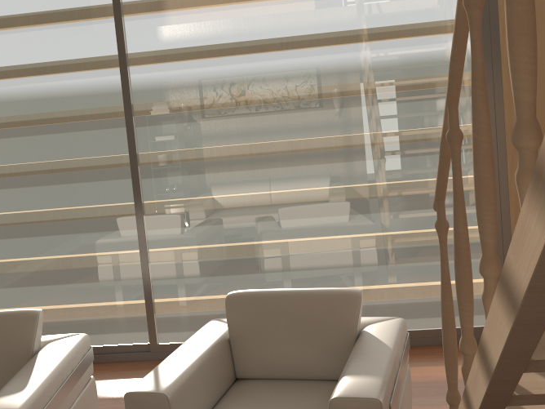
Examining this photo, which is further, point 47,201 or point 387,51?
point 47,201

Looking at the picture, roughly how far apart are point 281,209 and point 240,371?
1.55 metres

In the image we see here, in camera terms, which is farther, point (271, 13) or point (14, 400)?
point (271, 13)

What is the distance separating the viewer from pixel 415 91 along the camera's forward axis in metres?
4.23

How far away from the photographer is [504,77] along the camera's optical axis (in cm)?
418

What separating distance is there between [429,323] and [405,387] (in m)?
1.60

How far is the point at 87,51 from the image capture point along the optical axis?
4.40 metres

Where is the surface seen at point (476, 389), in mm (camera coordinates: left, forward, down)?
(-545, 1958, 494)

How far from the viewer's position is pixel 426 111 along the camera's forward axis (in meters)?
4.24

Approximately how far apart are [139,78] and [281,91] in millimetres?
869

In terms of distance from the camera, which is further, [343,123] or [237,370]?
[343,123]

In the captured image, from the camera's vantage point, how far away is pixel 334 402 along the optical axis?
2279mm

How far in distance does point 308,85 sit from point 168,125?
2.90 ft

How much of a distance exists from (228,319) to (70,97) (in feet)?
6.89

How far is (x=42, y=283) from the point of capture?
4.62m

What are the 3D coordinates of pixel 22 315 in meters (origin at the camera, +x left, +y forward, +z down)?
(1.06, 3.06, 0.47)

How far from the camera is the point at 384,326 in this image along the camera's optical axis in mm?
2948

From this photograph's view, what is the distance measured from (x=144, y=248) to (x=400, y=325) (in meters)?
2.03

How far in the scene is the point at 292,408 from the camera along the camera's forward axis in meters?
2.66

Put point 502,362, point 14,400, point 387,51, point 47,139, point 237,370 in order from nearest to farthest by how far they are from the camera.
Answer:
point 502,362, point 14,400, point 237,370, point 387,51, point 47,139

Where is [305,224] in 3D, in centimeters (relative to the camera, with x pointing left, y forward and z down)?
(-20, 439, 12)

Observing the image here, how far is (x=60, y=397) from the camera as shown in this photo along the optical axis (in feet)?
9.09

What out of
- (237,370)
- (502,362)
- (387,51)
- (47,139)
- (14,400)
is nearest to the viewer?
(502,362)
